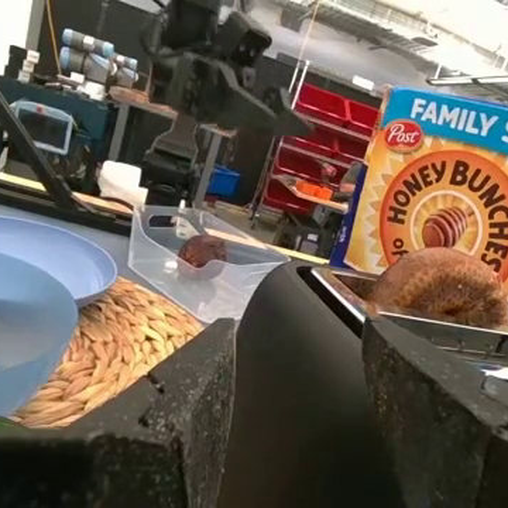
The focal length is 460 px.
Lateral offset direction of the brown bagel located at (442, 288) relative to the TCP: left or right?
Right
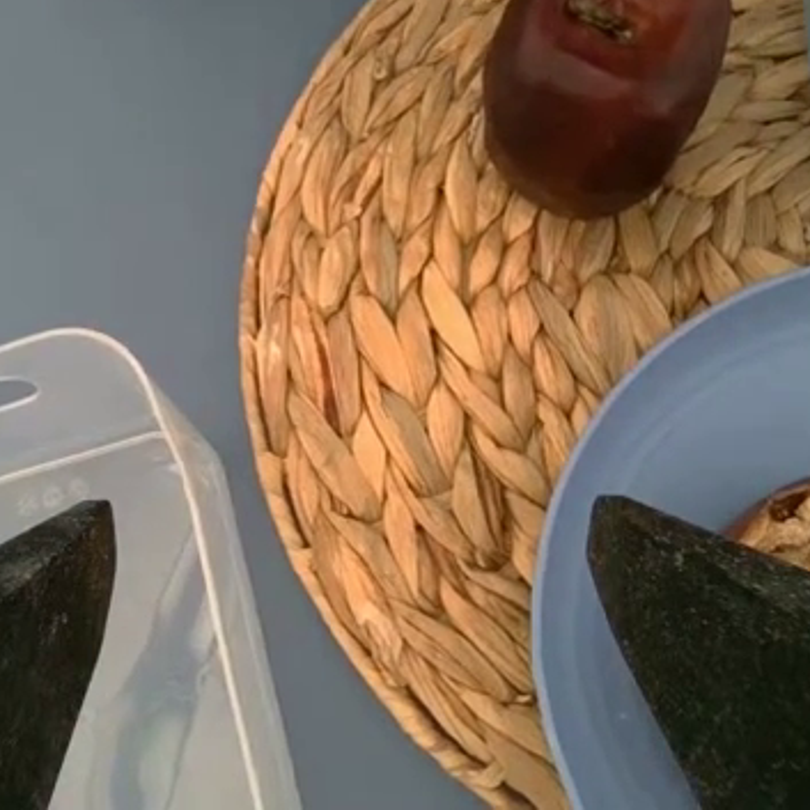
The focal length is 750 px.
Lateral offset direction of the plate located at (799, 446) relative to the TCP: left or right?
Right
